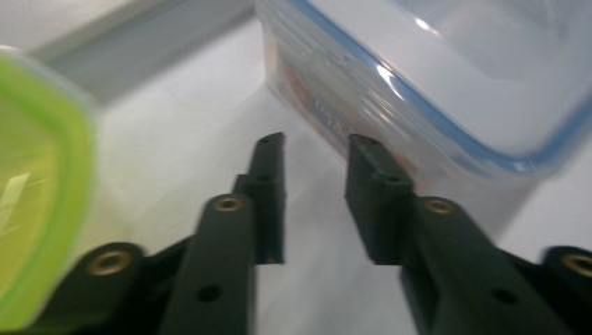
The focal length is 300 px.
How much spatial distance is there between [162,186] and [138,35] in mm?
100

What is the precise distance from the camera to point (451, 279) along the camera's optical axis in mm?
54

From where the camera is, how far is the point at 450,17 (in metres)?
0.202

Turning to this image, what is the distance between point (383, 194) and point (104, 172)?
12.8cm

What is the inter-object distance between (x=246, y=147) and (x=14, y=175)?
10.3 centimetres

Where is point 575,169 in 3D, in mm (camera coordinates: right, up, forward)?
(150, -1, 160)

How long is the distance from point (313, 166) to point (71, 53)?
0.145 meters

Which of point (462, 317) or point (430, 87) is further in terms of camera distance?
point (430, 87)

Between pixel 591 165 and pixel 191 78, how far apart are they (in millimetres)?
222

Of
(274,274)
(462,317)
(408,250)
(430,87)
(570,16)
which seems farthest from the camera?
(570,16)

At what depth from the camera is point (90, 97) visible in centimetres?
15.8

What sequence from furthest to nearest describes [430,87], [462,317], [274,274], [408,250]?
[430,87] → [274,274] → [408,250] → [462,317]

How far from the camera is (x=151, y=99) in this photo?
160mm

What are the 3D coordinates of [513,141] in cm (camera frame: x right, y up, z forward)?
(11.9, 1.4, 16.3)

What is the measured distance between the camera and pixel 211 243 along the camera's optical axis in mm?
63

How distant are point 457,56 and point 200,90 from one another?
0.515ft

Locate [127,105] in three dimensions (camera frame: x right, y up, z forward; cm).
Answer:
(-8.7, 3.2, 15.8)

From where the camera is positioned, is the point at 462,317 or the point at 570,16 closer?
the point at 462,317

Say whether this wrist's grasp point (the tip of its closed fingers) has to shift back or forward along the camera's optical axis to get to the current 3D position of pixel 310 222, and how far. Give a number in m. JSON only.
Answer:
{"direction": "forward", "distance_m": 0.025}

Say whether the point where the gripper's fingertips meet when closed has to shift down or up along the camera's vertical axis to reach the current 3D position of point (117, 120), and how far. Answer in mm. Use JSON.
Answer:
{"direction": "up", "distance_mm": 30}

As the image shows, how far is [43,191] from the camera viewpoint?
13.1 centimetres

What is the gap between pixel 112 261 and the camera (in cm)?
6.1

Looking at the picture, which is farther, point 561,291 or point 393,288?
point 393,288

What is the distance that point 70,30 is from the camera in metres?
0.157

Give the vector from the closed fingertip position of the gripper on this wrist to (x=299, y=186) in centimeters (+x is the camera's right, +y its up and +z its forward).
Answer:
(-0.8, -0.3, 3.2)

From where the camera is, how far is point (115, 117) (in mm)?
154

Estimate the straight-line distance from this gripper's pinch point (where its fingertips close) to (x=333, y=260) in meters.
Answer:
0.039
